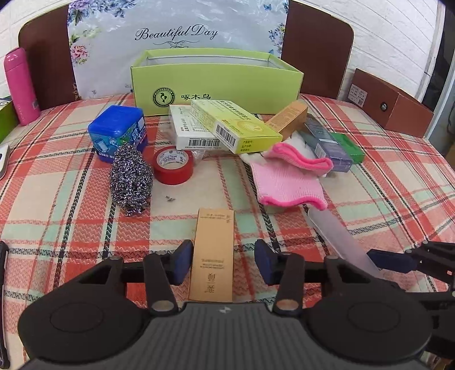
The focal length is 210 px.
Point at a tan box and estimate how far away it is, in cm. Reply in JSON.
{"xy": [214, 256], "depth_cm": 13.9}
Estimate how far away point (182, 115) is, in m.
0.27
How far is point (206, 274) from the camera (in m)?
0.13
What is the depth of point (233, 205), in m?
0.21
